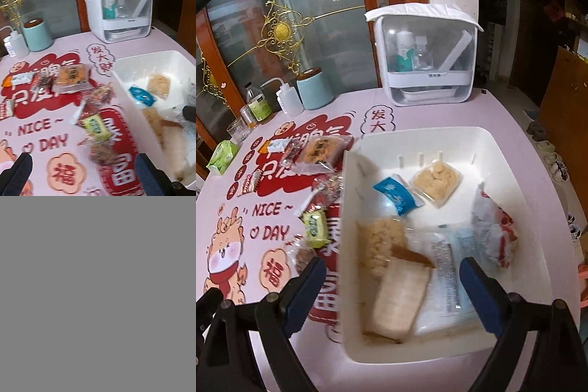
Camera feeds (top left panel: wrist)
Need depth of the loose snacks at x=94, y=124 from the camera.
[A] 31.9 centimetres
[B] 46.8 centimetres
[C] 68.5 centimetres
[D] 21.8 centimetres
A
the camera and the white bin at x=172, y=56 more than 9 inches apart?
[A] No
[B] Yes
B
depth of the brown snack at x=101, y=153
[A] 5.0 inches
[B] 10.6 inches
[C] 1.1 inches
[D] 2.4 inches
B
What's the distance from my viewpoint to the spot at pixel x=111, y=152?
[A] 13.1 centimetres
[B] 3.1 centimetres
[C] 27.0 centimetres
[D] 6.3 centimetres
C
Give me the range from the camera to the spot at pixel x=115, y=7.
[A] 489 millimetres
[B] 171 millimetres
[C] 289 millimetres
A
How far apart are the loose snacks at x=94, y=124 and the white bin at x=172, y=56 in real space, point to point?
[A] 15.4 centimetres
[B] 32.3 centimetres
B
